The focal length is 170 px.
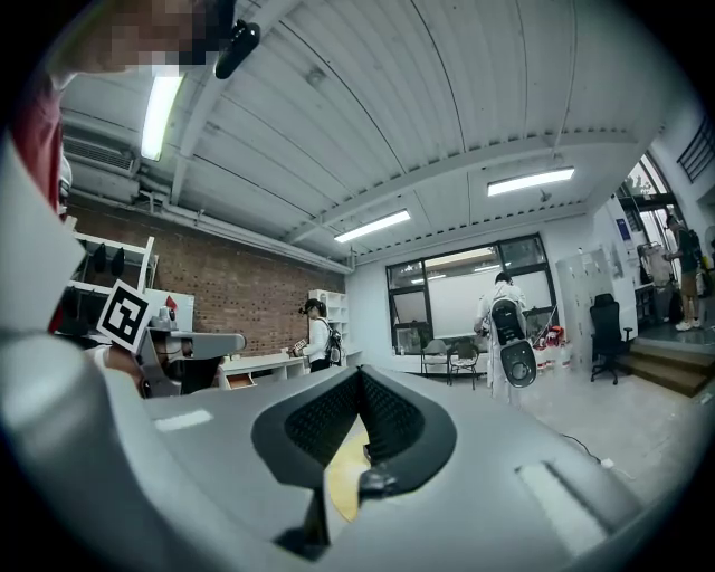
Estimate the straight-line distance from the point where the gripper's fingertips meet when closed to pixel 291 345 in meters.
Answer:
3.209

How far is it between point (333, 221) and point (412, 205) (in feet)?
4.005

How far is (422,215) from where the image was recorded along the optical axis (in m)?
2.612

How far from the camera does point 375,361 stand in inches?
148.45

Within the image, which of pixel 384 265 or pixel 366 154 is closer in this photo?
pixel 366 154

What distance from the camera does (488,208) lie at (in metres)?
2.300

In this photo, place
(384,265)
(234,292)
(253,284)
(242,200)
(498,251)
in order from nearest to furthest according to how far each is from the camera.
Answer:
1. (242,200)
2. (234,292)
3. (253,284)
4. (498,251)
5. (384,265)

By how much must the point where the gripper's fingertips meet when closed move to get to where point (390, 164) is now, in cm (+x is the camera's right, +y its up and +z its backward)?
(35.8, 139.7, -153.5)

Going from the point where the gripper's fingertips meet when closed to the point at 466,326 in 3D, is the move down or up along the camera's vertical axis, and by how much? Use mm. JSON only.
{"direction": "down", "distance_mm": 785}

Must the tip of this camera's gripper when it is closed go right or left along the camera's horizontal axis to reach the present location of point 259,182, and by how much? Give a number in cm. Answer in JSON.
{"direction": "left", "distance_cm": 119.6}

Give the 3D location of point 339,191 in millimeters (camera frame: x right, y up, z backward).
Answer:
(-260, 1226, -2044)

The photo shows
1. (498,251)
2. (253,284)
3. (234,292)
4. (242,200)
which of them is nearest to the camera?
(242,200)

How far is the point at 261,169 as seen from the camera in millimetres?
1524

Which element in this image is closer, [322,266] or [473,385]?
[473,385]

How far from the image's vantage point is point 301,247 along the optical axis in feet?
11.774

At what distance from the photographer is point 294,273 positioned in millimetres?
3236

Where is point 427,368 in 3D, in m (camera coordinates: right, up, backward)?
(1.340, -1.627, -3.001)

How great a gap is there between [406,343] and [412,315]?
2.164 ft

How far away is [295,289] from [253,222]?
144.3cm

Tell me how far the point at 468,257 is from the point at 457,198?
150.0 cm

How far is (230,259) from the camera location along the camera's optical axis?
2.233 m

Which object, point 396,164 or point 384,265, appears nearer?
point 396,164

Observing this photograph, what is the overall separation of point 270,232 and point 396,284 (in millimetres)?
2934

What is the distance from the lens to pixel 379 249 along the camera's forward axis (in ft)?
13.043

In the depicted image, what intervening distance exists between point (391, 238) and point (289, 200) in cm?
212.6

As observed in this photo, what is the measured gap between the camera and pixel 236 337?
0.189 m

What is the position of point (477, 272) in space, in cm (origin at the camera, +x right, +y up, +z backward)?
(242.2, 27.0, -304.7)
